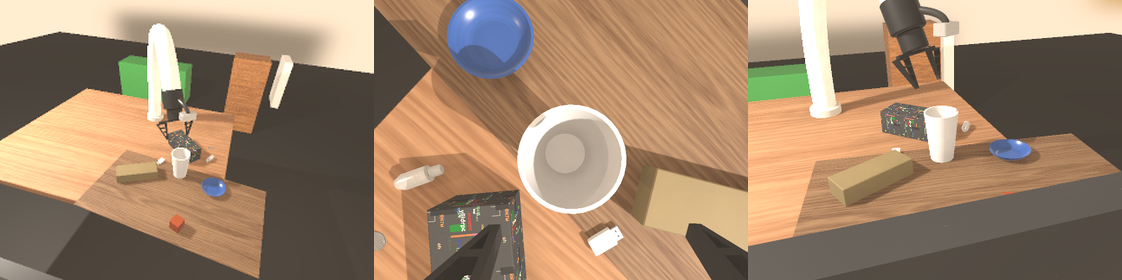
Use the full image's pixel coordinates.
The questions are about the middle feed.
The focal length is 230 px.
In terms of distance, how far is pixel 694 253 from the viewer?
25.5 centimetres

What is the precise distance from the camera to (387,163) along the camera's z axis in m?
0.251

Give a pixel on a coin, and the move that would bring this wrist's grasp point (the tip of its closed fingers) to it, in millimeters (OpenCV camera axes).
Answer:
(378, 240), offset (-212, 75, 157)

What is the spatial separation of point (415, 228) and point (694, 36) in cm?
38.3

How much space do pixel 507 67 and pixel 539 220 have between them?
17.5 cm

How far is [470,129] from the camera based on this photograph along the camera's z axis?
0.834ft

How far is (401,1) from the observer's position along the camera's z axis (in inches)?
9.95

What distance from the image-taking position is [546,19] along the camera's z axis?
25.7 centimetres

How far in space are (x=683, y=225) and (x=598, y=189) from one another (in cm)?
11.7

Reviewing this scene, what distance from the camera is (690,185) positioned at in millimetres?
220

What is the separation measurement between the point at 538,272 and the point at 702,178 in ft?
0.700

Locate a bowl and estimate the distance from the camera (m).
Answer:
(490,37), 0.250 m

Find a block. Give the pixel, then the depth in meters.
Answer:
(691,205), 0.220 meters

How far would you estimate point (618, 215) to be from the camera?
0.254 m

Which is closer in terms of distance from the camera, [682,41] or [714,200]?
[714,200]

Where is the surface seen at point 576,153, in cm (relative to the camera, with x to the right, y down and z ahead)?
(1.7, 1.5, 25.0)

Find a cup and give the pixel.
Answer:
[571, 159]

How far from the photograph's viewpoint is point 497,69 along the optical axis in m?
0.247

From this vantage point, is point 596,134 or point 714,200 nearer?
point 596,134

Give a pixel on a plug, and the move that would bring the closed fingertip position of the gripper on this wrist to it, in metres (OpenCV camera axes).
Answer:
(604, 239), offset (0.034, 0.072, 0.155)

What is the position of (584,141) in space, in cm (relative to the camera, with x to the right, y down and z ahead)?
(2.5, 0.1, 23.4)
